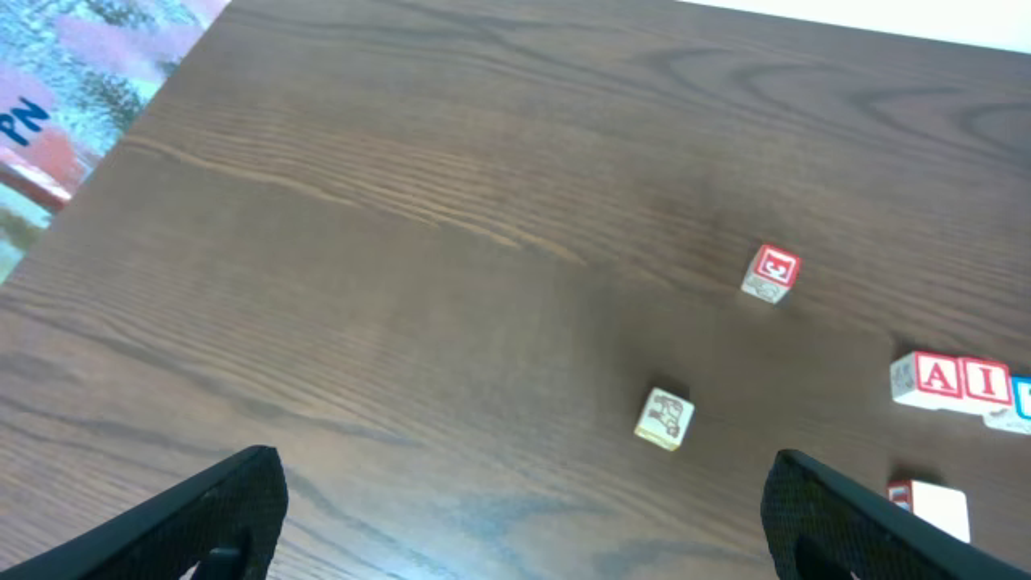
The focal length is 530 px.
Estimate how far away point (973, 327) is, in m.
0.401
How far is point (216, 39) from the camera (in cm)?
59.9
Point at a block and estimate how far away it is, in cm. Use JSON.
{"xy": [667, 411], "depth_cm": 36.2}
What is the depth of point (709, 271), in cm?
43.7
